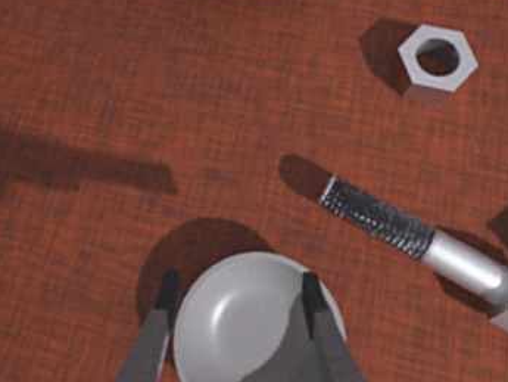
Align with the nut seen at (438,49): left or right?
right
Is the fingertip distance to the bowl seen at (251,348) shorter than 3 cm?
No
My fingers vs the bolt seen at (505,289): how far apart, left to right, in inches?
right by 4.9
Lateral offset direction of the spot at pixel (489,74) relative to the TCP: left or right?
right
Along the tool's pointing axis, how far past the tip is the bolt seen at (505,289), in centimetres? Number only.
3.4
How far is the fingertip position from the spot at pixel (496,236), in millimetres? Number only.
157
